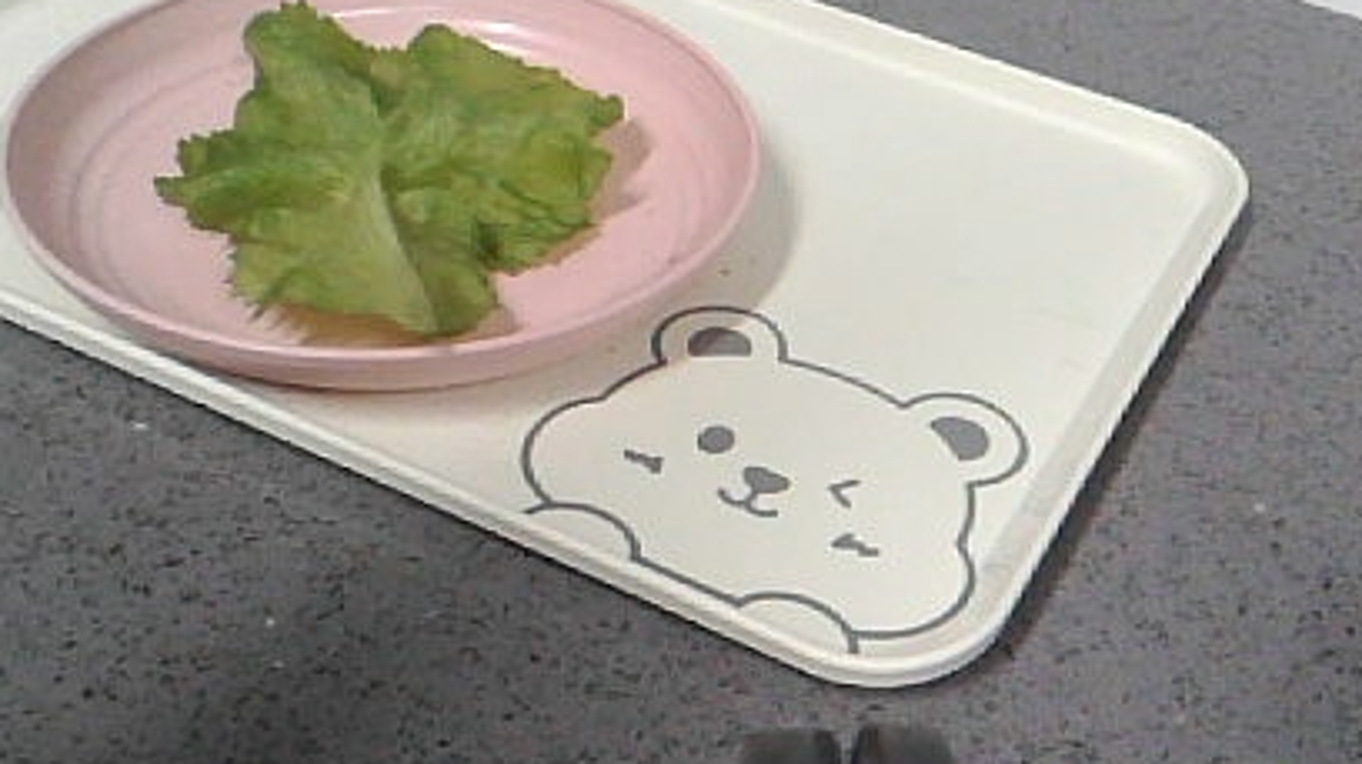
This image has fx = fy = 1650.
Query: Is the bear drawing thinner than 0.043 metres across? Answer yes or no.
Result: No
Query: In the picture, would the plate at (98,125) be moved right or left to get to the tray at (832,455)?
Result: Right
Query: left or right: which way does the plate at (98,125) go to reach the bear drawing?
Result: Right
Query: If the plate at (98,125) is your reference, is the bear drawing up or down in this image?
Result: Down
